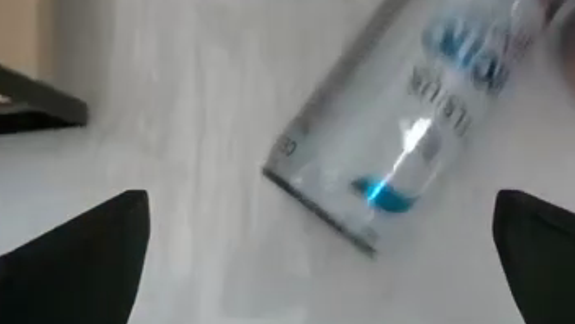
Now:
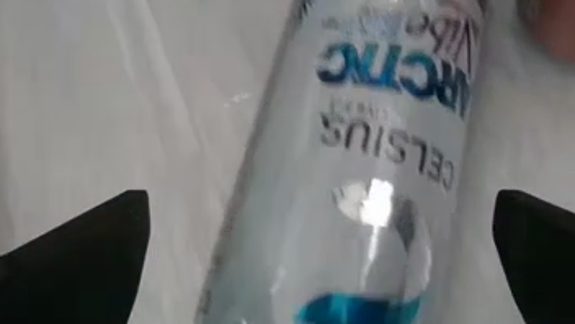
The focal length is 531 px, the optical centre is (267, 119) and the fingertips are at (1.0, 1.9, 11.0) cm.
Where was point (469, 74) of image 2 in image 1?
[511, 73]
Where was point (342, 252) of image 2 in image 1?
[387, 154]
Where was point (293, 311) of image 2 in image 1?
[344, 176]
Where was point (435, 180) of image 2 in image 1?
[459, 135]
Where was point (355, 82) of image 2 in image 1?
[445, 55]
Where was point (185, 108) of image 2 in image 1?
[300, 2]
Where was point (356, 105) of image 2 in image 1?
[439, 71]
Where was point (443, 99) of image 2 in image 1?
[490, 86]
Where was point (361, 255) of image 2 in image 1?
[395, 158]
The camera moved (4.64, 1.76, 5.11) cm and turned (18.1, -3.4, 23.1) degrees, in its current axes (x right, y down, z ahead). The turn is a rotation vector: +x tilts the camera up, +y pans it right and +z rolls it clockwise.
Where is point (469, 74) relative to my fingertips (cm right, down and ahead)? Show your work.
Same point in image 1: (511, 73)
Lens distortion: small
Without the rotation = (511, 73) rotated by (-18.1, 3.4, -23.1) degrees = (543, 137)
Shift in x = 543 - 469 = 74 px
Pixels from centre = 543 - 267 = 276 px
Depth = (focal length × move right - pixels from centre × move ahead) / shift = (531 × 4.64 - 276 × 5.11) / 74 = (2463.84 - 1410.36) / 74 = 1053.48 / 74 = 14.2 cm
Right of the camera = (x - centre x) × depth / focal length = (469 - 267) × 14.2 / 531 = 5.4 cm
Down from the camera = (y - centre y) × depth / focal length = (74 - 119) × 14.2 / 531 = -1.2 cm
Offset = (right, down, depth) - fingertips = (5.4, -1.2, 14.2) - (1.0, 1.9, 11.0) = (4.4, -3.1, 3.2) cm
Would closing now pinch that exact spot? no
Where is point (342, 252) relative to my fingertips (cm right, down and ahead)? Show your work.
Same point in image 1: (387, 154)
Lens distortion: small
Without the rotation = (387, 154) rotated by (-18.1, 3.4, -23.1) degrees = (468, 267)
Shift in x = 468 - 342 = 126 px
Pixels from centre = 468 - 267 = 201 px
Depth = (focal length × move right - pixels from centre × move ahead) / shift = (531 × 4.64 - 201 × 5.11) / 126 = (2463.84 - 1027.11) / 126 = 1436.73 / 126 = 11.4 cm
Right of the camera = (x - centre x) × depth / focal length = (342 - 267) × 11.4 / 531 = 1.6 cm
Down from the camera = (y - centre y) × depth / focal length = (252 - 119) × 11.4 / 531 = 2.9 cm
Offset = (right, down, depth) - fingertips = (1.6, 2.9, 11.4) - (1.0, 1.9, 11.0) = (0.6, 1.0, 0.4) cm
Would closing now pinch that exact spot? yes
